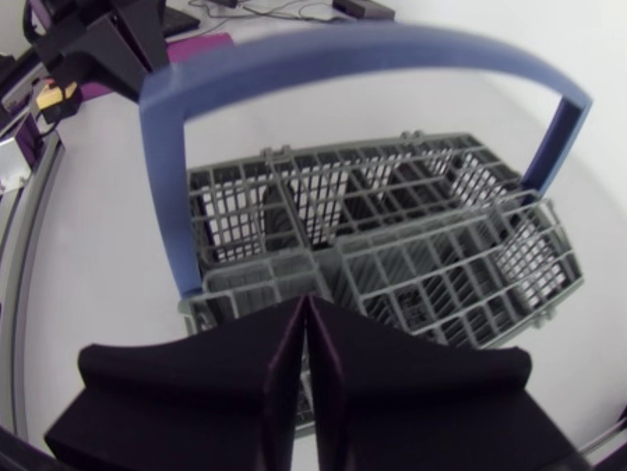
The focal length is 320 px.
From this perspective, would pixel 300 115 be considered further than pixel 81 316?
Yes

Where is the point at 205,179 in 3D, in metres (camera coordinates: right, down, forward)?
(-0.058, -0.030, 0.164)

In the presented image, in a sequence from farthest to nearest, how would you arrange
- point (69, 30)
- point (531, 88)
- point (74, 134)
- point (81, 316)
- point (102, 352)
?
point (531, 88) > point (74, 134) > point (81, 316) > point (69, 30) > point (102, 352)

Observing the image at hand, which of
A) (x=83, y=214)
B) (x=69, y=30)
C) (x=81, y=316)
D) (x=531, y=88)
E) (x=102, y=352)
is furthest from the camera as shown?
(x=531, y=88)

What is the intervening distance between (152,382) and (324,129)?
0.41 meters

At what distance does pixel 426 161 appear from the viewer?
0.21 m

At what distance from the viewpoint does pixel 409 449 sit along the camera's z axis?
0.03 m

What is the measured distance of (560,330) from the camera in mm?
251

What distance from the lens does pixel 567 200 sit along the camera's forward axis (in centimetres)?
38.3

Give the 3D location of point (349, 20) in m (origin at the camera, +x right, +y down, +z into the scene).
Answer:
(0.113, -0.653, 0.804)

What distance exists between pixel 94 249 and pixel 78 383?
137mm

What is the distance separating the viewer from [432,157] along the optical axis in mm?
203

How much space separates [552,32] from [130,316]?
83.7 cm

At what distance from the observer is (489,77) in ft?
2.08

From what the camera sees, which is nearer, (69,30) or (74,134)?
(69,30)

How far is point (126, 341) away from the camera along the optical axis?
218 millimetres

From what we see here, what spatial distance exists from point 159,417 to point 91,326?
256mm

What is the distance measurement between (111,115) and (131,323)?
0.37m

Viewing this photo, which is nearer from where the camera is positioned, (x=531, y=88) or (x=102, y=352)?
(x=102, y=352)

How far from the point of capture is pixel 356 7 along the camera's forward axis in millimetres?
801

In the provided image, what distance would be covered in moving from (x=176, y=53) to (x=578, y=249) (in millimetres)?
822

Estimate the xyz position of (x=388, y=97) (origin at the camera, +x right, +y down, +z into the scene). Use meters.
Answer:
(0.129, -0.234, 0.494)

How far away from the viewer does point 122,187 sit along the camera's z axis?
0.32 m
